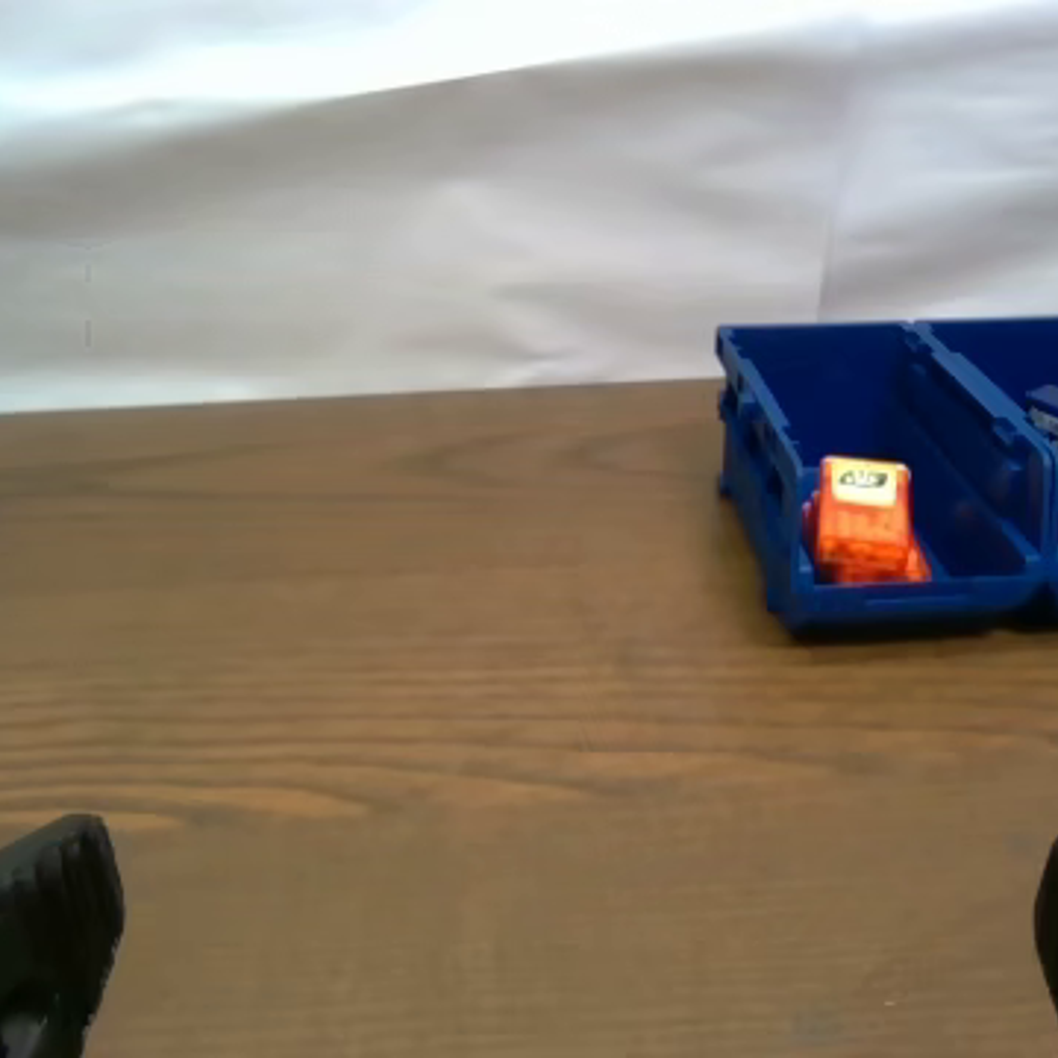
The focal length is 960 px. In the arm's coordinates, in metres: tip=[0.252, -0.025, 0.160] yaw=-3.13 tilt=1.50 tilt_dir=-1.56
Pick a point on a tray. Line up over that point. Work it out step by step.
Tray: pixel (977, 589)
Where the gripper would land: below the image
Gap right in the image ≈ 0.146 m
Gap up in the image ≈ 0.248 m
Image right, in the arm's axes = (cos(yaw), sin(yaw)) = (cos(-3.13), sin(-3.13)) = (-1.000, -0.012)
Image up, in the arm's axes = (-sin(yaw), cos(yaw)) = (0.012, -1.000)
Move = gap right × image right + gap up × image up = 0.146 × (-1.000, -0.012) + 0.248 × (0.012, -1.000) = (-0.143, -0.250) m
Target = tip + move = (0.252, -0.025) + (-0.143, -0.250) = (0.109, -0.275) m
Distance to move = √((-0.143)² + (-0.250)²) = 0.288 m
Lined up already (within 0.02 m)? 0.288 ≥ 0.02, so no
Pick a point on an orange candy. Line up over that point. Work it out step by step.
Orange candy: pixel (865, 515)
Where the gripper would land: below the image
Gap right in the image ≈ 0.107 m
Gap up in the image ≈ 0.279 m
Image right, in the arm's axes = (cos(yaw), sin(yaw)) = (cos(-3.13), sin(-3.13)) = (-1.000, -0.012)
Image up, in the arm's axes = (-sin(yaw), cos(yaw)) = (0.012, -1.000)
Move = gap right × image right + gap up × image up = 0.107 × (-1.000, -0.012) + 0.279 × (0.012, -1.000) = (-0.104, -0.280) m
Target = tip + move = (0.252, -0.025) + (-0.104, -0.280) = (0.148, -0.305) m
Distance to move = √((-0.104)² + (-0.280)²) = 0.299 m
Lined up already (within 0.02 m)? 0.299 ≥ 0.02, so no
